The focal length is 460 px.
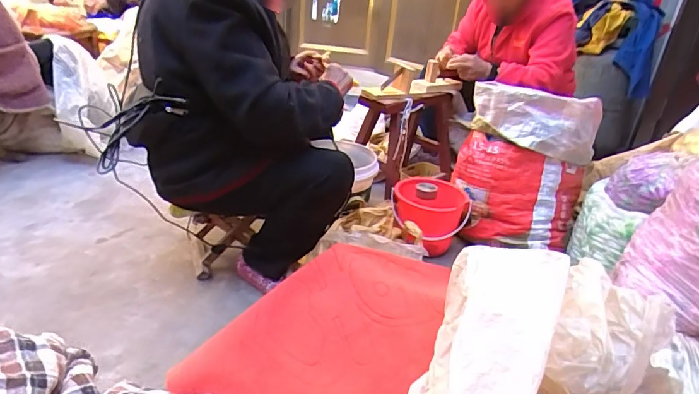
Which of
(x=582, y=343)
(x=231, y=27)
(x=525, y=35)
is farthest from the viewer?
(x=525, y=35)

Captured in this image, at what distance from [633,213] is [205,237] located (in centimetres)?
111.9

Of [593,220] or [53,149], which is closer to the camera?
[593,220]

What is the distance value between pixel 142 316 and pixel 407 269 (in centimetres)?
63.7

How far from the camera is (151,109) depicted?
0.960m

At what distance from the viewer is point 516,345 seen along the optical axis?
55.1cm

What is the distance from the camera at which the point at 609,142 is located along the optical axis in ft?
7.417

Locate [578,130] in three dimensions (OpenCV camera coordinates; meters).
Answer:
(0.668, -0.195, 1.331)

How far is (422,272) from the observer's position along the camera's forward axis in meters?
1.128

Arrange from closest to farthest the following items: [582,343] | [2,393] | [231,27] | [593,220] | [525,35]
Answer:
[2,393] → [582,343] → [231,27] → [593,220] → [525,35]

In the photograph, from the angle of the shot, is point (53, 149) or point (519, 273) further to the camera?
point (53, 149)

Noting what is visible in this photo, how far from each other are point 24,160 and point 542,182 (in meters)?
1.796

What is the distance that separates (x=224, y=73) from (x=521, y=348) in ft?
2.331

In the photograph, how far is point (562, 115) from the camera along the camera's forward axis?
4.399ft

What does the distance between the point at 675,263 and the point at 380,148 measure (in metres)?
1.127

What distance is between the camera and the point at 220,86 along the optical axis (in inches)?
35.83

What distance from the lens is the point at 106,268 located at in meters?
1.196

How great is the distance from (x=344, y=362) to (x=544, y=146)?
890 millimetres

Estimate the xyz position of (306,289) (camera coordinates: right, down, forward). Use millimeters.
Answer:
(-88, 191, 942)

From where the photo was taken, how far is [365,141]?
5.315ft

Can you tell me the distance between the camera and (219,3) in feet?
2.752

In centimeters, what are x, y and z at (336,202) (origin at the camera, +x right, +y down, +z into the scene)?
(-2.9, 1.2, 102.0)

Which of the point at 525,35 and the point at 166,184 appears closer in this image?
the point at 166,184
